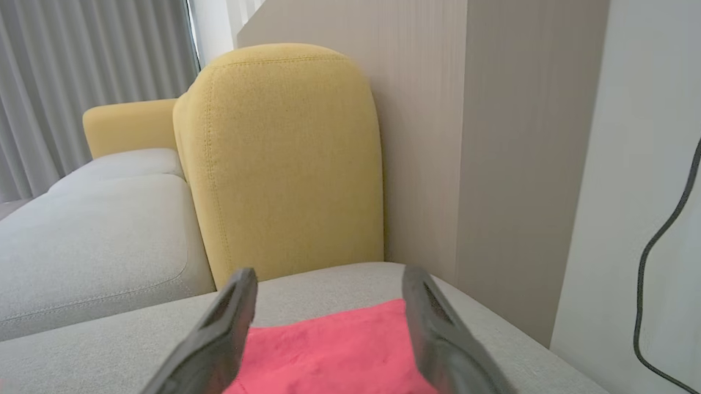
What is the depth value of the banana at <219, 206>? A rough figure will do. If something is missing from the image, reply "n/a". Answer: n/a
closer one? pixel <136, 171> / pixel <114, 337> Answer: Pixel <114, 337>
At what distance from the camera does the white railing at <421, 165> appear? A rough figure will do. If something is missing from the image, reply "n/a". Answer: n/a
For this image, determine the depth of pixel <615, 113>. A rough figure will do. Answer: 0.56 metres
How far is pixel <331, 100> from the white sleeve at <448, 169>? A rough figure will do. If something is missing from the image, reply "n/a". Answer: n/a
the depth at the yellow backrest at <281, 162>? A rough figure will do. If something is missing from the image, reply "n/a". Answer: 0.55 metres
